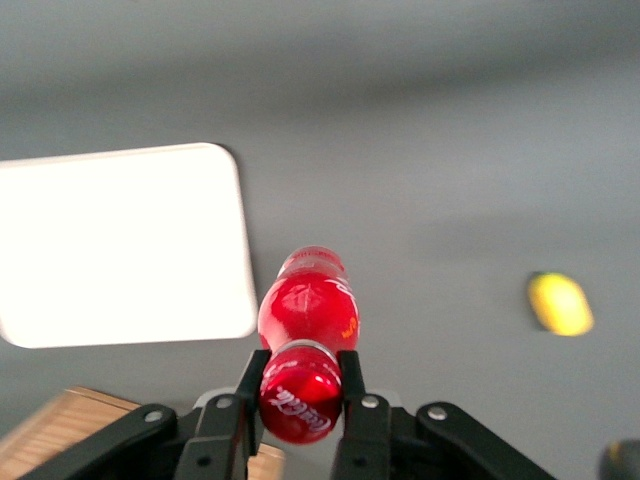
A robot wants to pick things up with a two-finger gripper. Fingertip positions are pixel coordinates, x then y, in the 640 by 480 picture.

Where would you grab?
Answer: [[528, 310], [579, 289]]

